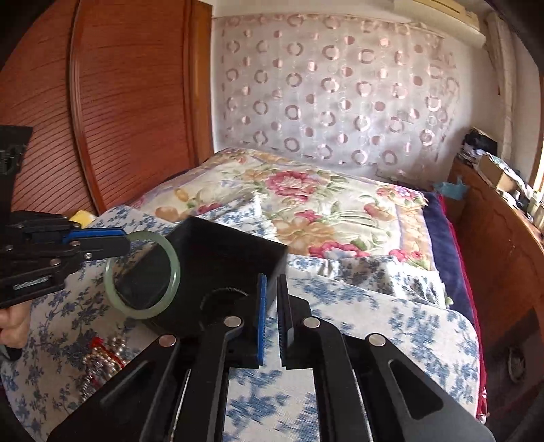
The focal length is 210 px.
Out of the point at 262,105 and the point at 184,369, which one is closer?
the point at 184,369

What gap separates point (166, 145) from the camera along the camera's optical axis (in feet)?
3.31

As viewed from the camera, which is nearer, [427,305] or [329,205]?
[427,305]

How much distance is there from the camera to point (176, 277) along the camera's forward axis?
15.6cm

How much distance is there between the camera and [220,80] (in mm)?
1719

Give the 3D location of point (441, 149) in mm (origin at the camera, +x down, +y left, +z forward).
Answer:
(-712, -1523, 1308)

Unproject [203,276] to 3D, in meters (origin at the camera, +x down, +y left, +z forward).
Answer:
(0.053, 0.076, 0.225)

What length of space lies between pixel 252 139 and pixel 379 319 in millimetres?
2113

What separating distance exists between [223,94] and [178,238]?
7.065 ft

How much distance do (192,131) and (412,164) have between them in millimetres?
1799

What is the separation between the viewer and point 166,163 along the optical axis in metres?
1.05

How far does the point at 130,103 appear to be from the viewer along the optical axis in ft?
2.23

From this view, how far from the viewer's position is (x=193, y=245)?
0.798ft

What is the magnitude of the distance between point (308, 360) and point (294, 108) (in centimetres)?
200.5

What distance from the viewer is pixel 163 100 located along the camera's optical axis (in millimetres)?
860

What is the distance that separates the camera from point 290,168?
1213 mm

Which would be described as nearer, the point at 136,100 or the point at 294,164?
the point at 136,100
